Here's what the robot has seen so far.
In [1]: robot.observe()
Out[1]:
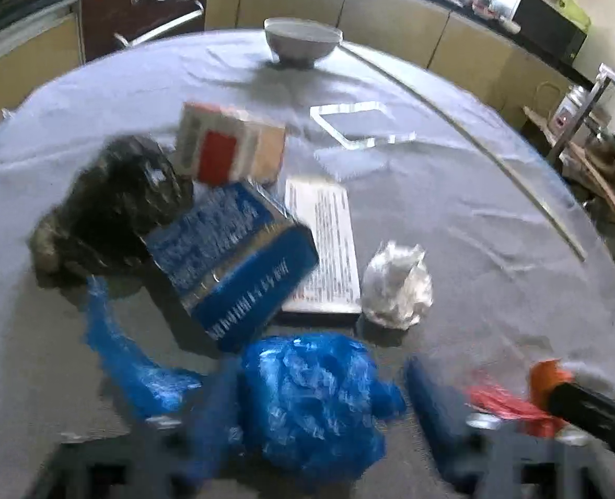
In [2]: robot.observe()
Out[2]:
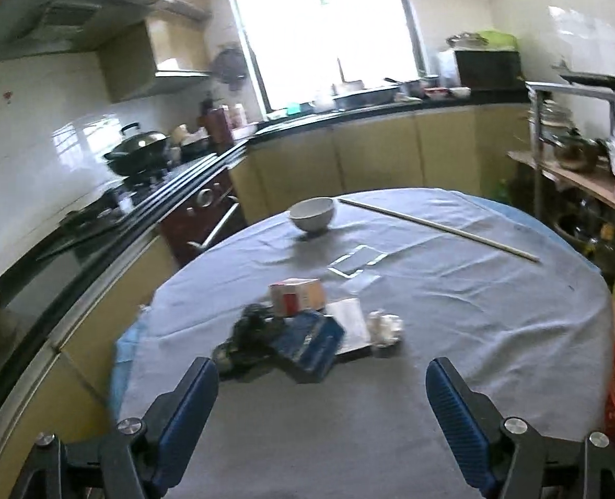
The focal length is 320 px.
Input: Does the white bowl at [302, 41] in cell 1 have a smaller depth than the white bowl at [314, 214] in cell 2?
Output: Yes
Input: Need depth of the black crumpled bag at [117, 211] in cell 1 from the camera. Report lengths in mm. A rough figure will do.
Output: 155 mm
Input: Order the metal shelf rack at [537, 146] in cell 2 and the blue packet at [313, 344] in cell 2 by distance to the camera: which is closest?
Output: The blue packet
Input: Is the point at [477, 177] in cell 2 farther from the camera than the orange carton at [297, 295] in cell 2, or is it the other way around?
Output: The point at [477, 177] in cell 2
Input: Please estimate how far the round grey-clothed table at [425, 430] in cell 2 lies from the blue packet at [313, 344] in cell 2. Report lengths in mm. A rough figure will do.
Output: 165 mm
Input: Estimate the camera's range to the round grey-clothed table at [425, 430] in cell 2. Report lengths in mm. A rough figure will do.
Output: 268 mm
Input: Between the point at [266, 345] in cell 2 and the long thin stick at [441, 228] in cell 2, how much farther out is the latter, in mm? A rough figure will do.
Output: 203 mm
